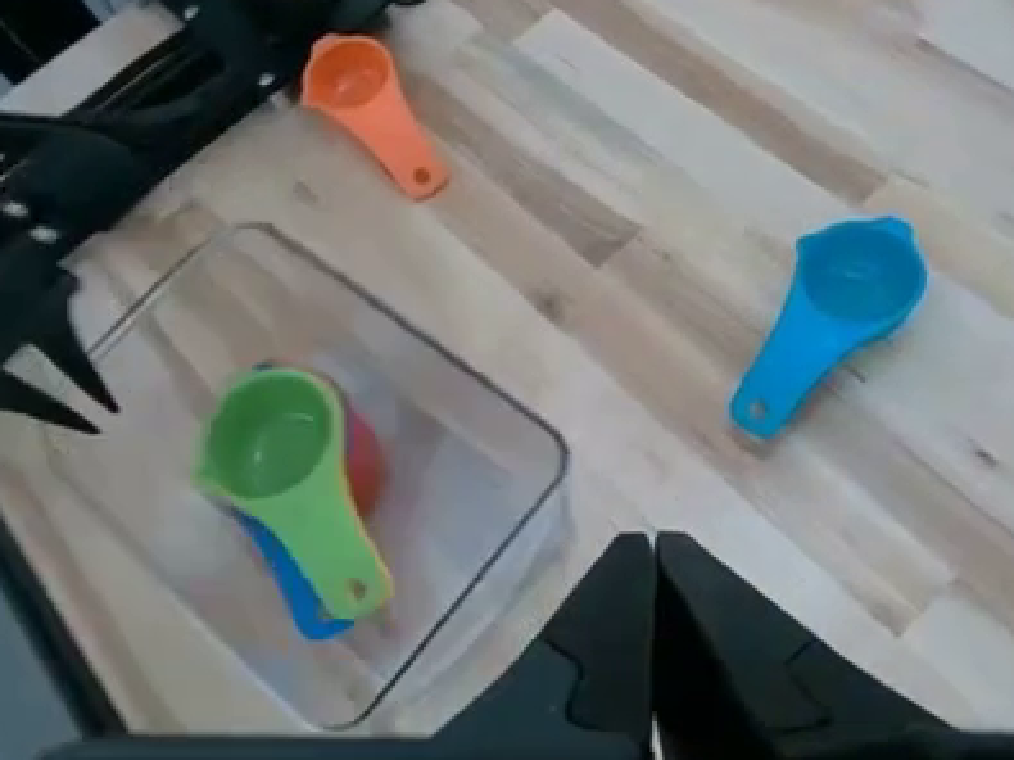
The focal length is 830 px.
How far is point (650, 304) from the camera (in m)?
0.49
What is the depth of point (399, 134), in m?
0.55
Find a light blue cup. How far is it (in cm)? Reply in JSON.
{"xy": [838, 309], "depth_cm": 44.4}
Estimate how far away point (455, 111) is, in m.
0.57
